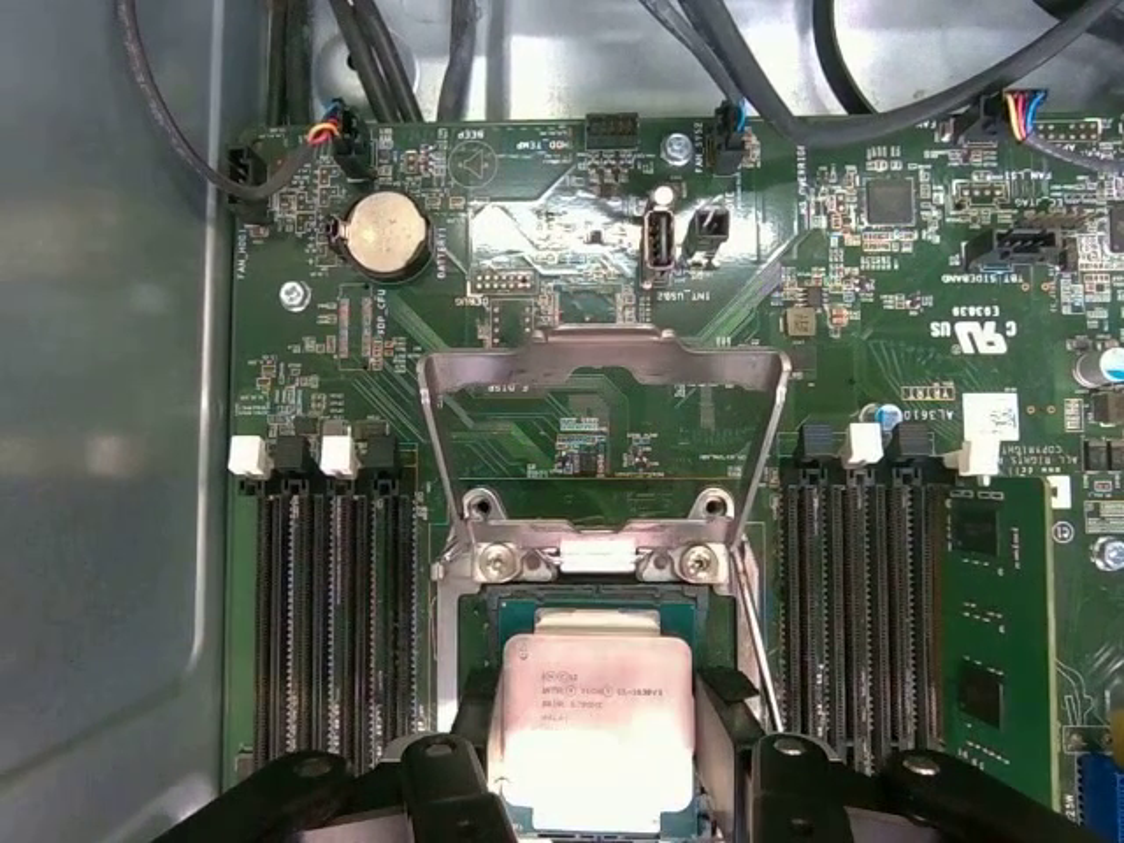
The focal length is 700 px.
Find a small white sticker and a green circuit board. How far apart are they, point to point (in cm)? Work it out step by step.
Small white sticker: pixel (989, 411), depth ≈ 16.5 cm
Green circuit board: pixel (891, 311), depth ≈ 16.8 cm
Offset in the image plane ≈ 3.3 cm
Depth offset = 16.8 - 16.5 = 0.3 cm
Straight-line distance = √(offset in the image plane² + depth offset²) = √(3.3² + 0.3²) = 3.3 cm
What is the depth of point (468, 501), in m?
0.167
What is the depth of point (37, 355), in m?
0.115
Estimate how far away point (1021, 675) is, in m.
0.134
